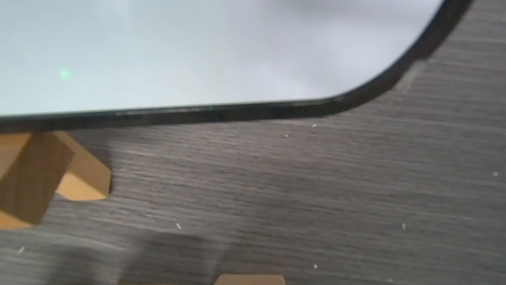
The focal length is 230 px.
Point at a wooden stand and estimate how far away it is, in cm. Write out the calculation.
Pixel: (3, 173)
Endpoints: (22, 133), (27, 226)
Apparent span = √((27 − 22)² + (226 − 133)²) = 93 px
Real span ≈ 2.5 cm
Distance from the camera = focal length × real span ÷ apparent span = 230 × 2.5 ÷ 93 = 6.2 cm
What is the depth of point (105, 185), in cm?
10.7
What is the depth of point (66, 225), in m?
0.11
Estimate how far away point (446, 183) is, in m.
0.11
